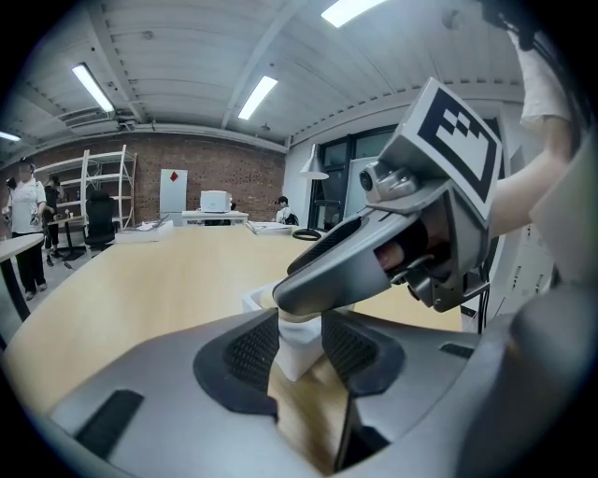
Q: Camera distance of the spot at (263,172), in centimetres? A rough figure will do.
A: Looks like 375 centimetres.
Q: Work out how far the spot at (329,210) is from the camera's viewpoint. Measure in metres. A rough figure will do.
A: Roughly 3.36 metres.
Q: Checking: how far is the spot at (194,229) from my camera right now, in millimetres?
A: Maybe 632 millimetres.
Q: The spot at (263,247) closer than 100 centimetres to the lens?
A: yep
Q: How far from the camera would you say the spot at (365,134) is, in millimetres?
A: It's 2299 millimetres away.
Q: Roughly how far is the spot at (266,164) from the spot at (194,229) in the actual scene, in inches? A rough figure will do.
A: About 148 inches, straight-line.
